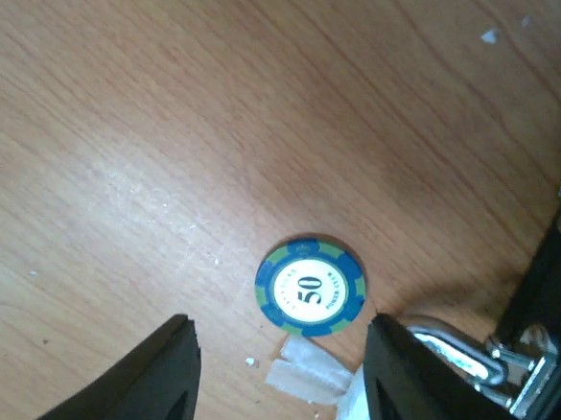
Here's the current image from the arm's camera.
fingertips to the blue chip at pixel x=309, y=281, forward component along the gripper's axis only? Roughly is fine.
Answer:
In the pointing direction, the distance still to close between the jaws and the blue chip at pixel x=309, y=281 is 0.04 meters.
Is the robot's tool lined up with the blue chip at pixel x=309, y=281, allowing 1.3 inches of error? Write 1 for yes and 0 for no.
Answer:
1
